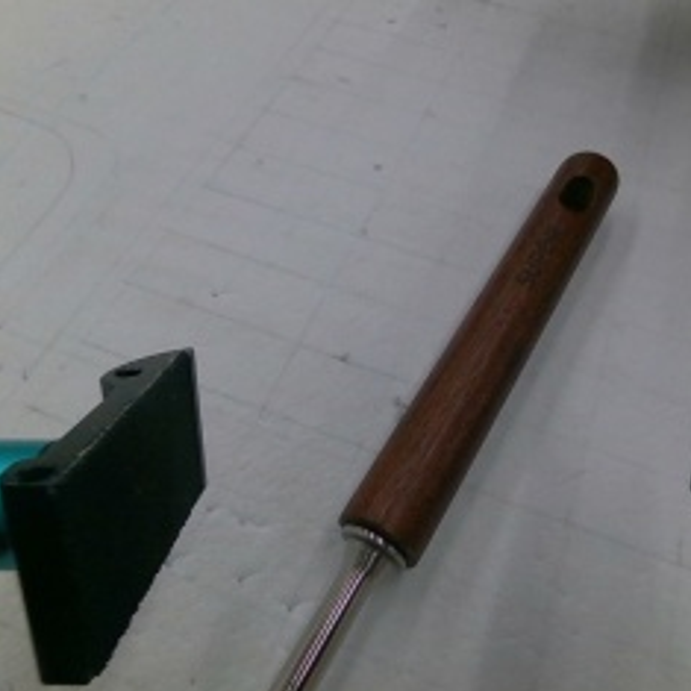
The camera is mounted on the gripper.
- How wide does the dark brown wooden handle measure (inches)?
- 0.7 inches
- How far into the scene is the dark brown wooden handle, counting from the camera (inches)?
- About 4.7 inches from the camera.
